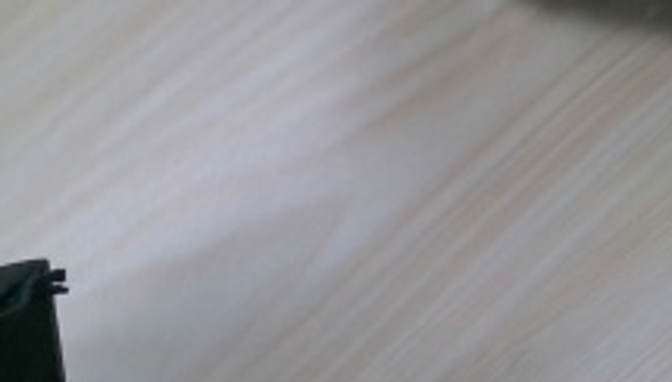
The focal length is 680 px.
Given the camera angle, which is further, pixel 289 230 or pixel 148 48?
pixel 148 48

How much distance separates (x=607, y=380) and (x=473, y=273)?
0.040m

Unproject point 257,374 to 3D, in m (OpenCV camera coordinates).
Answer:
(-0.019, 0.044, 0.160)

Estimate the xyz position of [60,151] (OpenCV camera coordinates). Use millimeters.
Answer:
(-75, -10, 185)

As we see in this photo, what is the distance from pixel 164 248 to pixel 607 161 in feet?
0.392

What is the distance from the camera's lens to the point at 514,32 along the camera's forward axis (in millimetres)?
201

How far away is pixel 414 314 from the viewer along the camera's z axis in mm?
166

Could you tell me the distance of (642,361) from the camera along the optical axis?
0.529 feet

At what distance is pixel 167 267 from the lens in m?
0.171

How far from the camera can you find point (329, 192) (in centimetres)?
18.0

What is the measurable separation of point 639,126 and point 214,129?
11.6 centimetres

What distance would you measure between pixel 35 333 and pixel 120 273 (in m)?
0.094

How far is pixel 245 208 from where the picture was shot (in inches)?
7.00

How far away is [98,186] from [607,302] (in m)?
0.135

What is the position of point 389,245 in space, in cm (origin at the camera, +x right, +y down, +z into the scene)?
(1.3, 1.4, 17.4)

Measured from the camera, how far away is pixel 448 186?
181mm

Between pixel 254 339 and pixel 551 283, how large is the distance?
75 mm

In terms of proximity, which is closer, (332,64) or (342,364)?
(342,364)

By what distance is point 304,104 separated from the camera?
19.1 cm

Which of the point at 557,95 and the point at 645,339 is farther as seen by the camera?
the point at 557,95

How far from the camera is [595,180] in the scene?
18.1 centimetres
